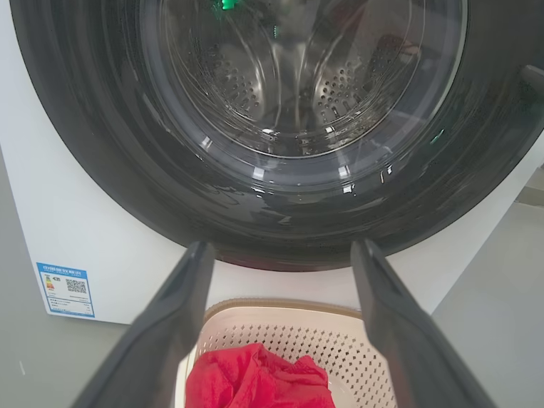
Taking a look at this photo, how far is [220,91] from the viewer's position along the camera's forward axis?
407 millimetres

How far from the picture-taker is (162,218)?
400mm

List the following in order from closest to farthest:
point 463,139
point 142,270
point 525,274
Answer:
1. point 463,139
2. point 142,270
3. point 525,274

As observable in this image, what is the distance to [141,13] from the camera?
1.093 ft

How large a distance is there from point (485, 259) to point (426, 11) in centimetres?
88.7

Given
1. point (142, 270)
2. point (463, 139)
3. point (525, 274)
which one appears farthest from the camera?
point (525, 274)

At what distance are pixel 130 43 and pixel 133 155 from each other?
0.349 ft

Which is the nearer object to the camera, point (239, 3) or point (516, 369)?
point (239, 3)

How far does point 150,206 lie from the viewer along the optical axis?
392 mm

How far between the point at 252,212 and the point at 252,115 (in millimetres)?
116

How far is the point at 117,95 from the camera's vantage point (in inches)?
13.45

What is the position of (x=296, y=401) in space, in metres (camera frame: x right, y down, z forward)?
(0.031, 0.249, 0.418)

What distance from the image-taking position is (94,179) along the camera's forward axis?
38.0cm

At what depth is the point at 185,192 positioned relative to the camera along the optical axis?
39.1 centimetres

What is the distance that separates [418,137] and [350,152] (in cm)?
8.1

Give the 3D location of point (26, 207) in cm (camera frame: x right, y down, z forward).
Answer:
(-30.8, 0.5, 43.8)

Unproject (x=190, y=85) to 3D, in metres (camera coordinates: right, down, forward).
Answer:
(-0.090, -0.132, 0.397)

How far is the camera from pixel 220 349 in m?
0.523

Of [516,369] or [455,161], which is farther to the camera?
[516,369]

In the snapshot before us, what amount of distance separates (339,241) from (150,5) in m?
0.316

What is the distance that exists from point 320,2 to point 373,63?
0.272ft

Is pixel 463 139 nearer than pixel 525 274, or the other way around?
pixel 463 139

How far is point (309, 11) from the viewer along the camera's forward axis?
1.147 feet
